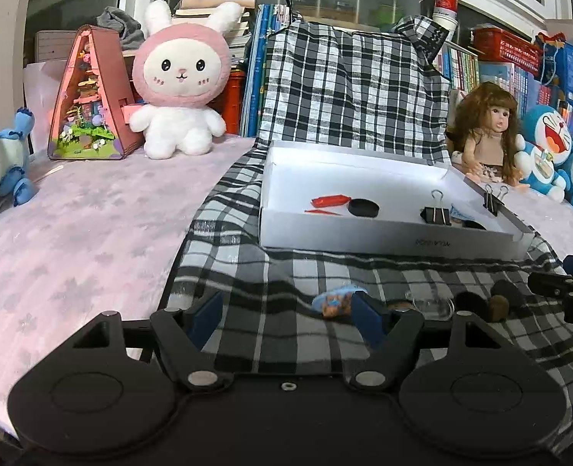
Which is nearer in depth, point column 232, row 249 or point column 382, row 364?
Point column 382, row 364
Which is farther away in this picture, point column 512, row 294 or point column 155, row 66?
Point column 155, row 66
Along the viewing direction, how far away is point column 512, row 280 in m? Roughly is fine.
0.21 meters
